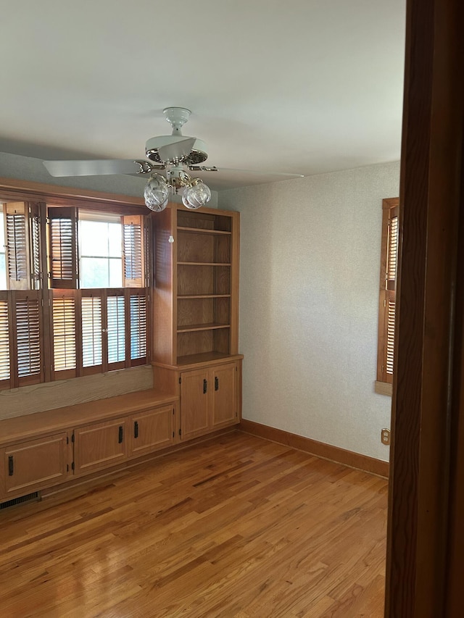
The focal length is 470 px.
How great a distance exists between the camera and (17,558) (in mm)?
2838

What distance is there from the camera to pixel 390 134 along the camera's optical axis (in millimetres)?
3018

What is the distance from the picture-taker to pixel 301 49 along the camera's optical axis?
1.88 m

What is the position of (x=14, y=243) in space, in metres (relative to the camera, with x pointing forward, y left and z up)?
(3.58, 1.65, 0.49)

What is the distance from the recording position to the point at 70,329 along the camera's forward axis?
394cm

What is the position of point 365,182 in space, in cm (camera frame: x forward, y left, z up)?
(396, -112, 106)

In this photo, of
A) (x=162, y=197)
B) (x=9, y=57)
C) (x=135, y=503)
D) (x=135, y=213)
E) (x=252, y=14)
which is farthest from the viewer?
(x=135, y=213)

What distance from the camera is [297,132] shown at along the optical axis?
299cm

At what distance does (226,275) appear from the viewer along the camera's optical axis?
5.13m

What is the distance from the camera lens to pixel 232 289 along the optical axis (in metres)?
5.02

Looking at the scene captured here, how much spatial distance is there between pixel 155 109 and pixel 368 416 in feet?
9.76

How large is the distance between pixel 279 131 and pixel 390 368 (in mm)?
2126

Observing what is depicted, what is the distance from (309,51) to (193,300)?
3367 millimetres

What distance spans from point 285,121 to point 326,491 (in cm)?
275

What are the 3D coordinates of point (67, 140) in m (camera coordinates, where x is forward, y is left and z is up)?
(3.22, 1.13, 1.15)

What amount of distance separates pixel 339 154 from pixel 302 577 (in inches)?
112

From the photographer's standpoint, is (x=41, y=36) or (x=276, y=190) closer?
(x=41, y=36)

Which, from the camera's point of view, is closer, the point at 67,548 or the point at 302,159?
the point at 67,548

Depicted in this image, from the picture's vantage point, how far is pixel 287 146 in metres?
3.32

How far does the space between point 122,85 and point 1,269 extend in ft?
6.33

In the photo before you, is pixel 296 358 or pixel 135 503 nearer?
pixel 135 503

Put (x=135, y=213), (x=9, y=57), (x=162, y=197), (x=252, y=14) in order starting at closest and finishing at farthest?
(x=252, y=14) → (x=9, y=57) → (x=162, y=197) → (x=135, y=213)

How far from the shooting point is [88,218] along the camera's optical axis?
4.01 m
